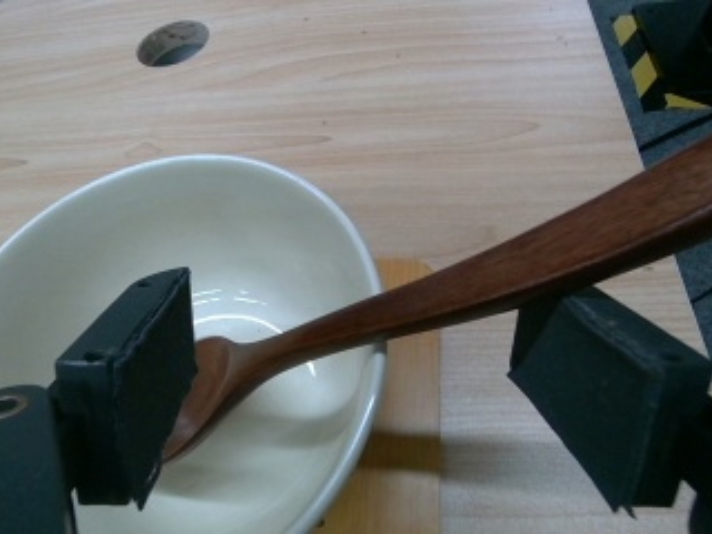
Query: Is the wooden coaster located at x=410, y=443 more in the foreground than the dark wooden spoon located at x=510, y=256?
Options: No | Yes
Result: No
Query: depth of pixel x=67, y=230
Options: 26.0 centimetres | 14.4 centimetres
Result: 14.4 centimetres
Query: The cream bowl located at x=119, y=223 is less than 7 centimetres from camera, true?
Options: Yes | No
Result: No
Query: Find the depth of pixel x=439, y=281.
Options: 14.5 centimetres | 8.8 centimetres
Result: 8.8 centimetres
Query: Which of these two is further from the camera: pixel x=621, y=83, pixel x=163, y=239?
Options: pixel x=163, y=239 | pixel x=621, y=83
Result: pixel x=621, y=83
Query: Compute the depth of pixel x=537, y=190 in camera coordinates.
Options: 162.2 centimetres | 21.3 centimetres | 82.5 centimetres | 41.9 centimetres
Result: 21.3 centimetres
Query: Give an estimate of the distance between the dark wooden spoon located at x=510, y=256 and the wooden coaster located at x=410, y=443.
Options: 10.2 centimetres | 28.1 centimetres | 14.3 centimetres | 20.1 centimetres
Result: 10.2 centimetres
